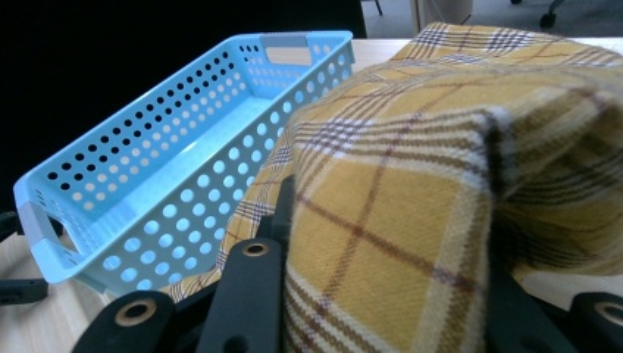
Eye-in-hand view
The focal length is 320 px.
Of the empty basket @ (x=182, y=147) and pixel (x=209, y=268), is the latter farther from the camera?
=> Nope.
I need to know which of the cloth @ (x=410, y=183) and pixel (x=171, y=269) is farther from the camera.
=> pixel (x=171, y=269)
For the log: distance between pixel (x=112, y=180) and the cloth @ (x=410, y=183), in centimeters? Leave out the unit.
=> 39.1
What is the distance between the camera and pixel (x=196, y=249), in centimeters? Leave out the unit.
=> 23.9
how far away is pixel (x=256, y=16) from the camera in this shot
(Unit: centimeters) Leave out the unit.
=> 134.2
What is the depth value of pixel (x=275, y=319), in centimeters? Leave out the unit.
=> 6.0
